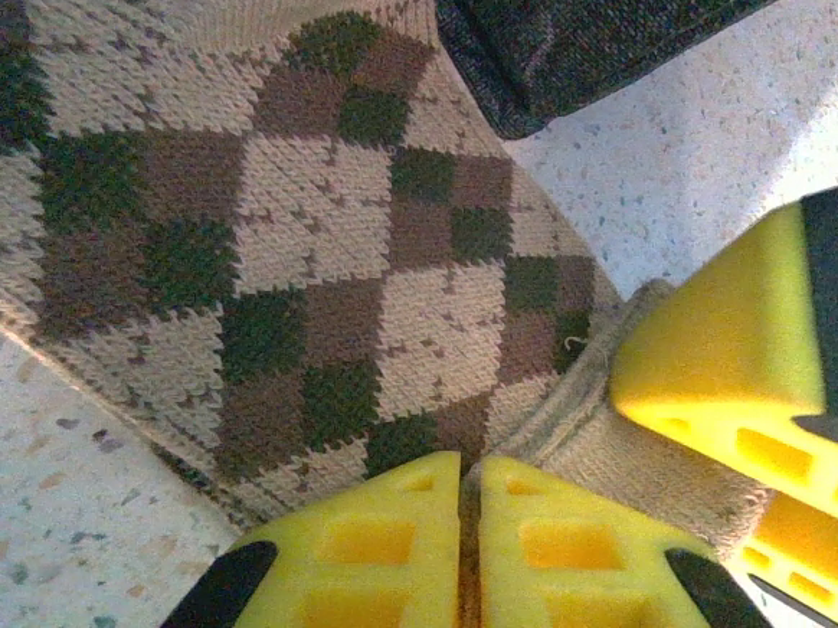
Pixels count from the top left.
In the wrist camera image, the vertical offset of the fabric located at x=552, y=22 from the gripper's pointing line is 6.9 centimetres up.
The fabric located at x=552, y=22 is positioned to the gripper's right.
The forward offset of the fabric located at x=552, y=22 from the gripper's fingertips along the tool axis is 4.3 centimetres.
